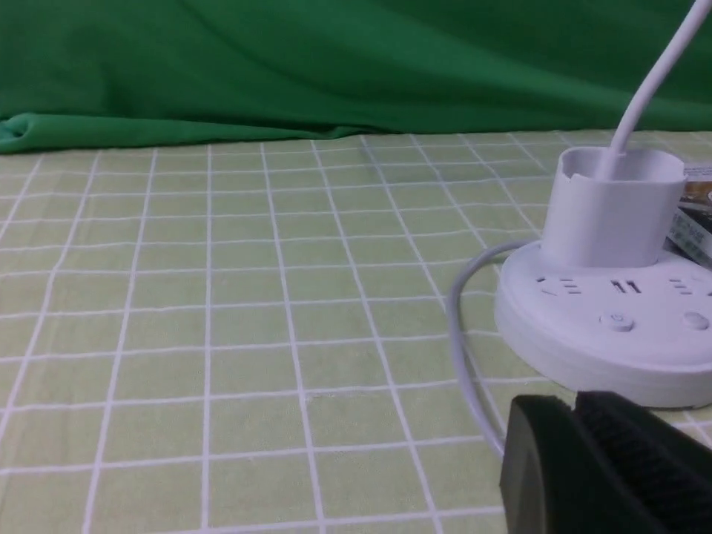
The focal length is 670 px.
**What distance separates pixel (162, 216) from the camera in millimeters? Answer in JSON.**
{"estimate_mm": 493}

**For this image, determine the depth of pixel (533, 107). Measure in millimeters. Answer in JSON.**
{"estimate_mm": 653}

**Estimate depth: pixel (599, 233). Measure in millimeters. Answer in JSON.**
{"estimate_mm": 388}

**How far is pixel (408, 282) from where the picture was taken in millimeters? Answer in JSON.**
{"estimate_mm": 432}

**Which is at less depth: pixel (92, 370) or pixel (139, 231)? Answer in JSON.**
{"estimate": "pixel (92, 370)"}

**depth of pixel (480, 473)
Measure in millimeters. Answer in JSON.**
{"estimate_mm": 304}

